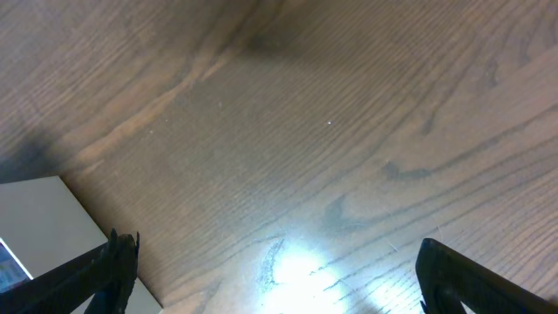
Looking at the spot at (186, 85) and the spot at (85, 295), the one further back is the spot at (186, 85).
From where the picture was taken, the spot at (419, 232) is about 283 millimeters away.
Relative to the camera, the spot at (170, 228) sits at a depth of 307 millimeters.
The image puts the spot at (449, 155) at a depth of 276 millimeters.
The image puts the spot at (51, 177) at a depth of 306 millimeters.
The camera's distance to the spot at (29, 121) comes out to 316 millimeters.
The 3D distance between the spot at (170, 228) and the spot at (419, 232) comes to 260 millimeters.
